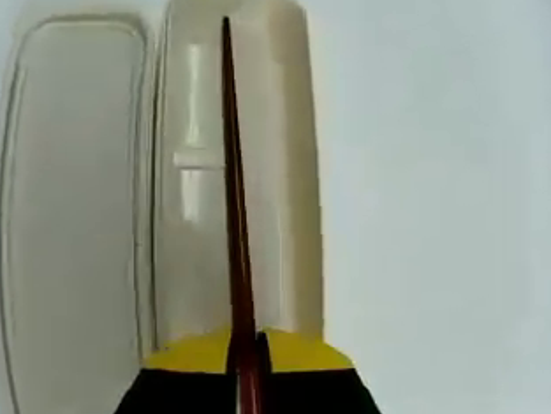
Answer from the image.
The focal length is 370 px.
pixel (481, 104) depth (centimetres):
19
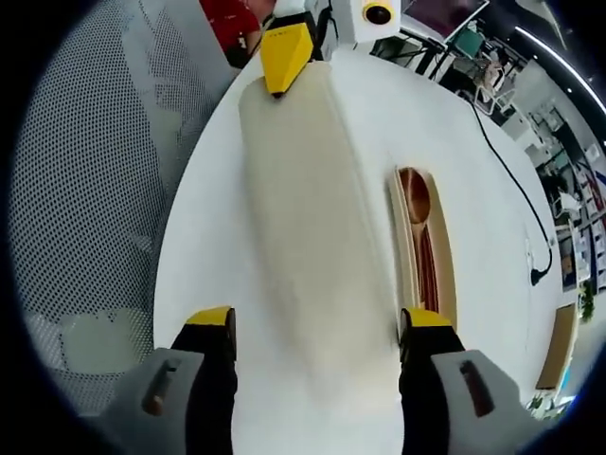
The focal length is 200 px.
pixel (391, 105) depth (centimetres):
27
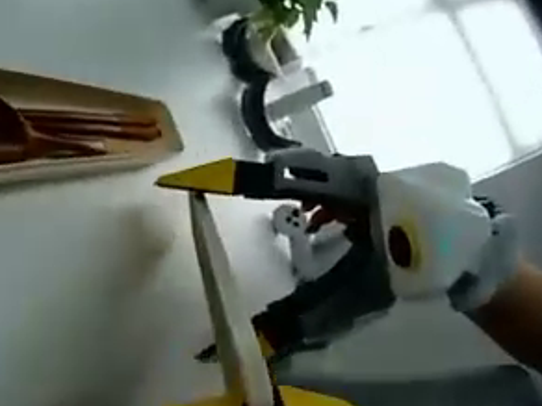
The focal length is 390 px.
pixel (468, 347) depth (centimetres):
207
